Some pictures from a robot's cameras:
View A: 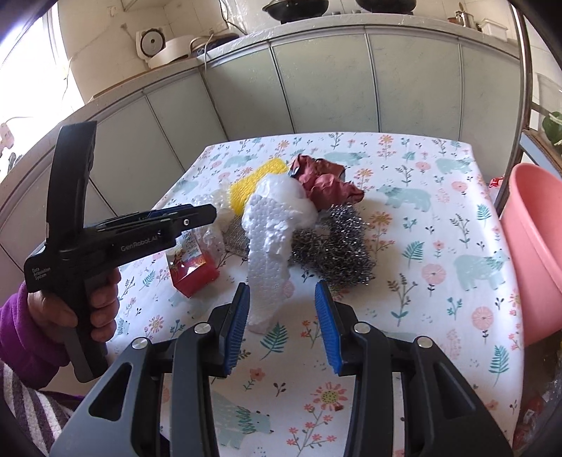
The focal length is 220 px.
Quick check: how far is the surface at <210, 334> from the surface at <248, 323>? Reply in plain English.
Roughly 0.090 meters in a straight line.
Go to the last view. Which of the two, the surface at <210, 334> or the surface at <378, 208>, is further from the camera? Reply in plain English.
I'd go with the surface at <378, 208>.
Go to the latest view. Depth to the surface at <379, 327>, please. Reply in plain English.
About 0.133 meters.
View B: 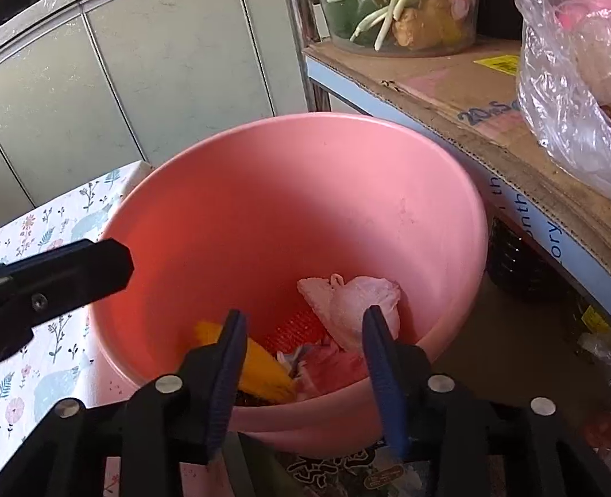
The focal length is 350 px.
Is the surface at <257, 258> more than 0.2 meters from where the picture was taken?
Yes
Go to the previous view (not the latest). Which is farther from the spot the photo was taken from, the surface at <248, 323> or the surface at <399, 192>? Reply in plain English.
The surface at <399, 192> is deeper.
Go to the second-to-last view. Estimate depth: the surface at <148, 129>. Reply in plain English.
Estimated at 0.630 meters.
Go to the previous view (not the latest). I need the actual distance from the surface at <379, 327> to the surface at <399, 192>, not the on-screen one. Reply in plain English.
Around 0.157 meters, point to point.
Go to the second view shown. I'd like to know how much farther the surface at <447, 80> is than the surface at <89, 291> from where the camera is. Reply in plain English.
The surface at <447, 80> sits 0.172 meters further back.
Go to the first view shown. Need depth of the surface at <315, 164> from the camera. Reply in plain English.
Roughly 0.196 meters.
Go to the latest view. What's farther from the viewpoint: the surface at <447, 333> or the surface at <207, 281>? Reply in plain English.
The more distant is the surface at <207, 281>.
